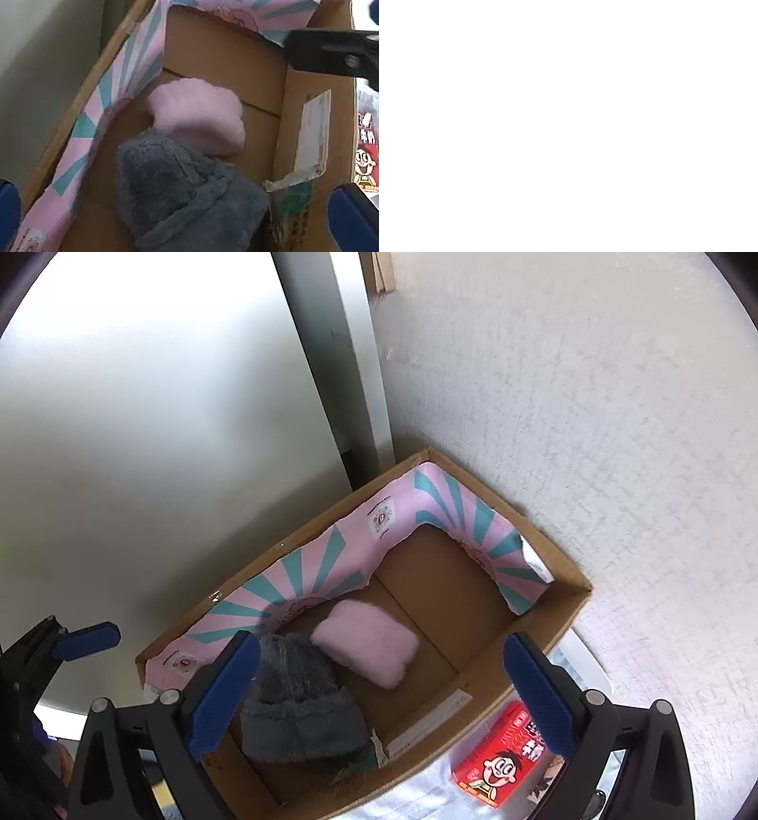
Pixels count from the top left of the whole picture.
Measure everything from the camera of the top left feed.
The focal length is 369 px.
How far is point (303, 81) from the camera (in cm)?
32.4
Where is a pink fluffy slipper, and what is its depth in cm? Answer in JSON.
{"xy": [197, 116], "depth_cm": 29.8}
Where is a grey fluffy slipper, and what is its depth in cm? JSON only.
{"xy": [190, 222], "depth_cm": 22.4}
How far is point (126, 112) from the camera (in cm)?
30.8
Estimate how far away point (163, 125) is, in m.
0.292
